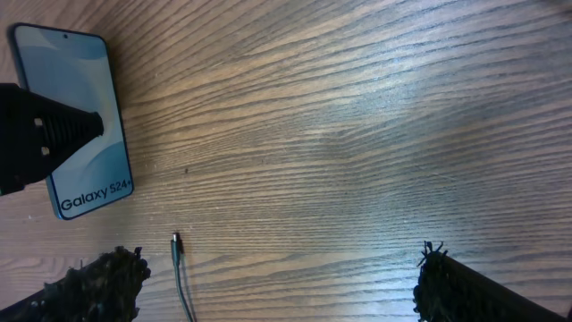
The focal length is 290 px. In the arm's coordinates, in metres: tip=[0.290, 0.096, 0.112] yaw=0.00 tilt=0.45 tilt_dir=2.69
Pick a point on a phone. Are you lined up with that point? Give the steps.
Phone: pixel (60, 56)
Going straight down, the gripper lands at: (354, 172)
Gap right in the image ≈ -0.235 m
Gap up in the image ≈ 0.082 m
Image right, in the arm's axes = (cos(yaw), sin(yaw)) = (cos(0.00), sin(0.00)) = (1.000, 0.000)
Image up, in the arm's axes = (-sin(yaw), cos(yaw)) = (0.000, 1.000)
Move = gap right * image right + gap up * image up = -0.235 * (1.000, 0.000) + 0.082 * (0.000, 1.000) = (-0.235, 0.082) m
Target = tip + move = (0.290, 0.096) + (-0.235, 0.082) = (0.055, 0.178) m
Length of the move = sqrt((-0.235)^2 + 0.082^2) = 0.249 m
Lined up (within 0.02 m)? 0.249 >= 0.02, so no
